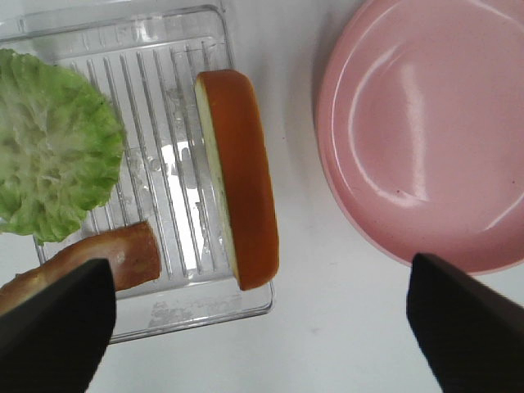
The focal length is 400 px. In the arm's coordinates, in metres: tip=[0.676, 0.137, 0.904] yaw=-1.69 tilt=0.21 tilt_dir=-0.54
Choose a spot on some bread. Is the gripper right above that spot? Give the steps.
Bread: at (241, 209)
Going straight down, the gripper lands at: (249, 241)
Offset right in the image ≈ -0.005 m
Offset up in the image ≈ 0.014 m
Image right, in the arm's axes = (cos(yaw), sin(yaw)) = (cos(-1.69), sin(-1.69)) = (-0.119, -0.993)
Image up, in the arm's axes = (-sin(yaw), cos(yaw)) = (0.993, -0.119)
Move = offset right × image right + offset up × image up = -0.005 × (-0.119, -0.993) + 0.014 × (0.993, -0.119) = (0.014, 0.003) m
New position = tip + move = (0.676, 0.137) + (0.014, 0.003) = (0.690, 0.140) m
Length of the move = √(0.014² + 0.003²) = 0.014 m
Lined up (within 0.02 m)? 0.014 < 0.02, so yes
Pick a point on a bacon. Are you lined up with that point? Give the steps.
Bacon: at (135, 253)
Going straight down, the gripper lands at: (249, 241)
Offset right in the image ≈ -0.070 m
Offset up in the image ≈ -0.052 m
Image right, in the arm's axes = (cos(yaw), sin(yaw)) = (cos(-1.69), sin(-1.69)) = (-0.119, -0.993)
Image up, in the arm's axes = (-sin(yaw), cos(yaw)) = (0.993, -0.119)
Move = offset right × image right + offset up × image up = -0.070 × (-0.119, -0.993) + (-0.052) × (0.993, -0.119) = (-0.043, 0.076) m
New position = tip + move = (0.676, 0.137) + (-0.043, 0.076) = (0.633, 0.213) m
Length of the move = √((-0.043)² + 0.076²) = 0.087 m
Lined up (within 0.02 m)? 0.087 ≥ 0.02, so no
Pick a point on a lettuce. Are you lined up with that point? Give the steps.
Lettuce: at (52, 155)
Going straight down, the gripper lands at: (249, 241)
Offset right in the image ≈ -0.116 m
Offset up in the image ≈ 0.019 m
Image right, in the arm's axes = (cos(yaw), sin(yaw)) = (cos(-1.69), sin(-1.69)) = (-0.119, -0.993)
Image up, in the arm's axes = (-sin(yaw), cos(yaw)) = (0.993, -0.119)
Move = offset right × image right + offset up × image up = -0.116 × (-0.119, -0.993) + 0.019 × (0.993, -0.119) = (0.033, 0.113) m
New position = tip + move = (0.676, 0.137) + (0.033, 0.113) = (0.709, 0.250) m
Length of the move = √(0.033² + 0.113²) = 0.118 m
Lined up (within 0.02 m)? 0.118 ≥ 0.02, so no
